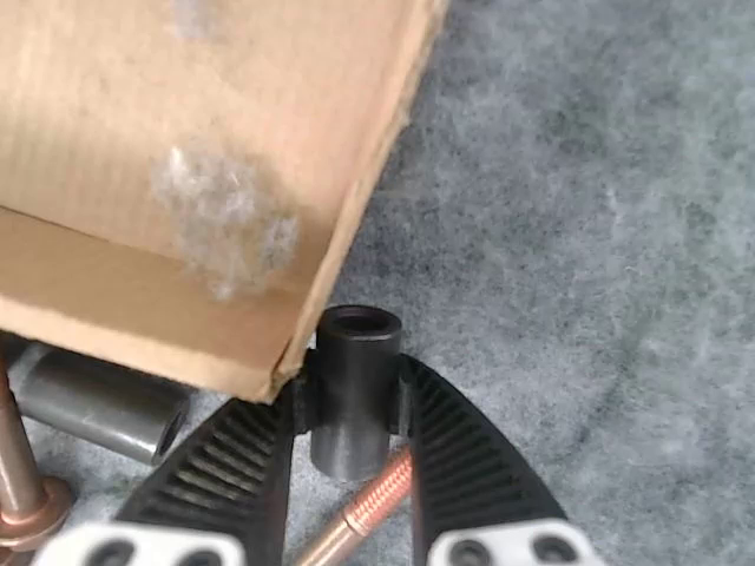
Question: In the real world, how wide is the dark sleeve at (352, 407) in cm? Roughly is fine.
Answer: about 2 centimeters

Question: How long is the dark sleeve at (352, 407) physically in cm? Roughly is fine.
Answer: about 4 centimeters

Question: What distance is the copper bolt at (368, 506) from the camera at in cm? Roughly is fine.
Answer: about 13 centimeters

